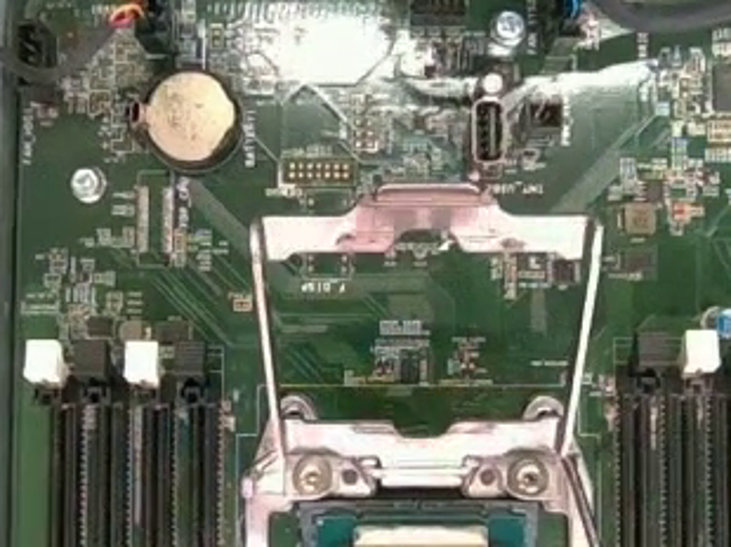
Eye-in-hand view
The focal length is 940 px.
Work out how far the green board at column 345, row 90 is from the spot at pixel column 675, row 366. (in inches) Digits only.
Answer: 3.7
Compute the depth of the cpu cover at column 427, row 227 in camera coordinates. (in inches) Digits only.
Answer: 8.1
How far does the green board at column 345, row 90 lie from the point of view of this shot? (in inches) Digits only.
Answer: 8.4
Length of the straight line joining the spot at pixel column 109, row 515 and the cpu cover at column 427, row 227? (in inches) Digits only.
Answer: 3.7
Find the depth of the spot at pixel column 609, row 55. (in inches) Digits only.
Answer: 8.4
What's the spatial distance between the spot at pixel column 222, row 413 and the spot at pixel column 710, row 260? (in inches) Digits only.
Answer: 4.5
